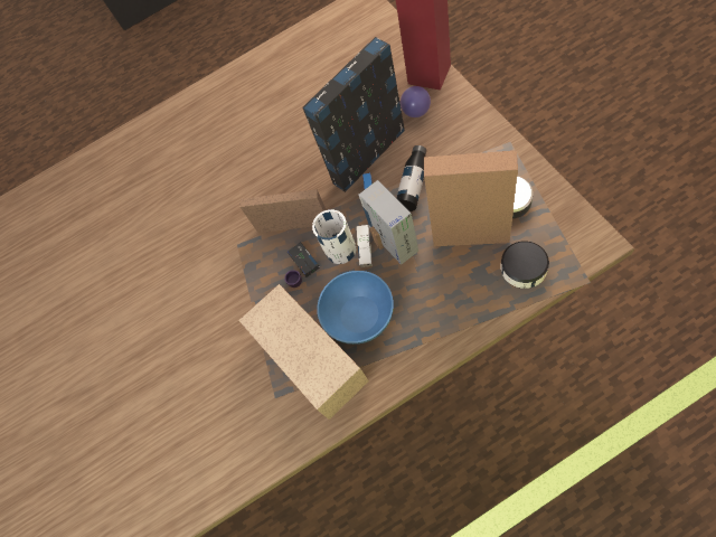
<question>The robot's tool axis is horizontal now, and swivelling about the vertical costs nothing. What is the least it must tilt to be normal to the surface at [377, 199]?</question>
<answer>90 degrees.</answer>
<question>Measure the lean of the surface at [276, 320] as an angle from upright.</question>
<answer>90 degrees.</answer>
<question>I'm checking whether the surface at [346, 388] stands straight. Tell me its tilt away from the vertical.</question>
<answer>1 degree.</answer>
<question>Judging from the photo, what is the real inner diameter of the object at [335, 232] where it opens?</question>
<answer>6 cm.</answer>
